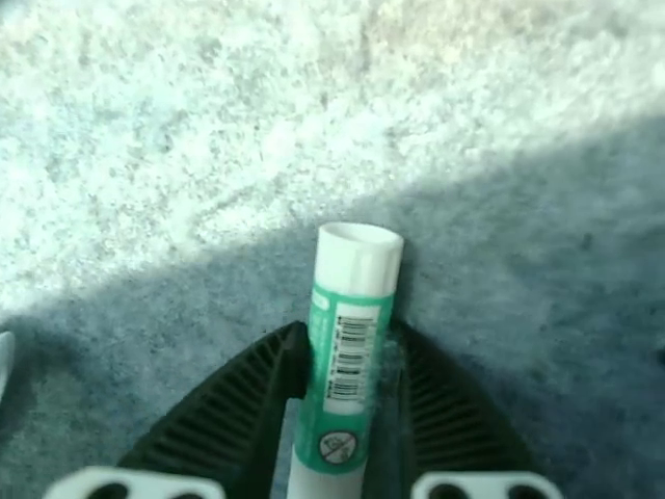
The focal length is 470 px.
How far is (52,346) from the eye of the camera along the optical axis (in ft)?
0.481

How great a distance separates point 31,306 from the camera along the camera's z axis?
0.144 metres

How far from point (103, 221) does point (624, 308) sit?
13.4 cm

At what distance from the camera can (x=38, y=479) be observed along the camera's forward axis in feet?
0.541

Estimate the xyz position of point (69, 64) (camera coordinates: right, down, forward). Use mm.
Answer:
(-70, -47, 120)

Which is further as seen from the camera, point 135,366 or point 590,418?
point 135,366

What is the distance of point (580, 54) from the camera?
0.313ft

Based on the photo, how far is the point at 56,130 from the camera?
0.126m

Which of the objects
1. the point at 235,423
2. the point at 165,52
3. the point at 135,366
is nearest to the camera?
the point at 235,423

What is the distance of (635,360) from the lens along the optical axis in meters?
0.110

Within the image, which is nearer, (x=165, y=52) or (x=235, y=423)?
(x=235, y=423)

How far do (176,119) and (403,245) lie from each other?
65mm

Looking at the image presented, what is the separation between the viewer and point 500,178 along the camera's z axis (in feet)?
0.345

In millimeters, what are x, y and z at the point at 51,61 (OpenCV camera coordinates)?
(-75, -48, 121)

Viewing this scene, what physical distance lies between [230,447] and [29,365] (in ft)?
0.345

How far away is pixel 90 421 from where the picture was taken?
152 mm

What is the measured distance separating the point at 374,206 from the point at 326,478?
0.067m

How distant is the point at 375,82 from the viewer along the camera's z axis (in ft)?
0.345

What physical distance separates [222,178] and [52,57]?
5.4 cm

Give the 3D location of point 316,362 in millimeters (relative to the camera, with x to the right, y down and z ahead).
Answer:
(-6, 26, 109)

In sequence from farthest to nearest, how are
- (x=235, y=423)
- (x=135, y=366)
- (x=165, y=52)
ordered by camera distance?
(x=135, y=366)
(x=165, y=52)
(x=235, y=423)

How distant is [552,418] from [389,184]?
71mm

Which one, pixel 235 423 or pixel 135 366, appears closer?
pixel 235 423
